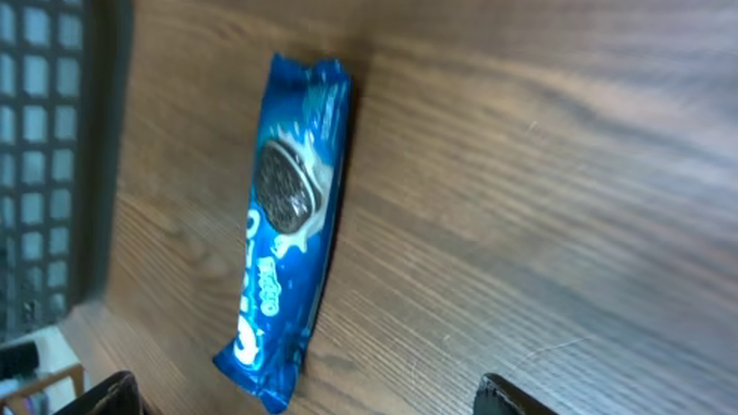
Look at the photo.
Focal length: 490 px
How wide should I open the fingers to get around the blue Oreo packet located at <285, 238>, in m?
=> around 0.048 meters
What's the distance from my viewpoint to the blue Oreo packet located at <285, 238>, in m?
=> around 0.247 meters
